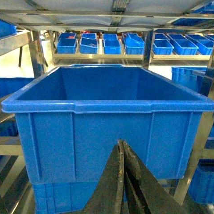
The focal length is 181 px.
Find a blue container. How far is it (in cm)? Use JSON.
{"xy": [105, 105], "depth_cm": 27.9}
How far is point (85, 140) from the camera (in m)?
0.31
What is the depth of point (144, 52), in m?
1.07
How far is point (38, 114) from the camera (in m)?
0.29
